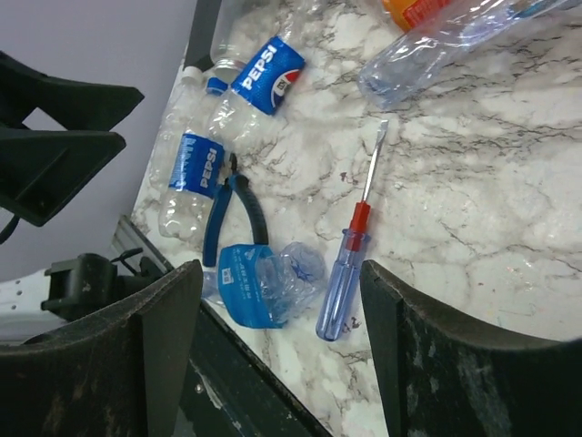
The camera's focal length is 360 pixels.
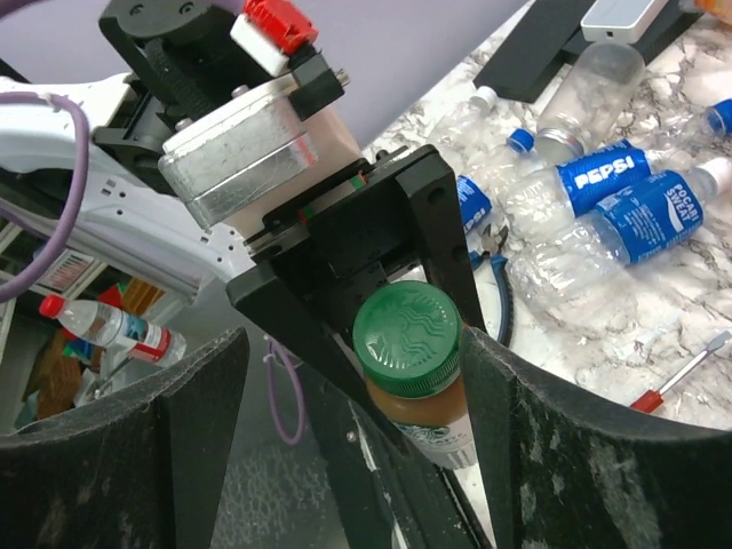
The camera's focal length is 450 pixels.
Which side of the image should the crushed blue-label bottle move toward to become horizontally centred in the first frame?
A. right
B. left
A
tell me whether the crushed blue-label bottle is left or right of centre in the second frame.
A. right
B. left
A
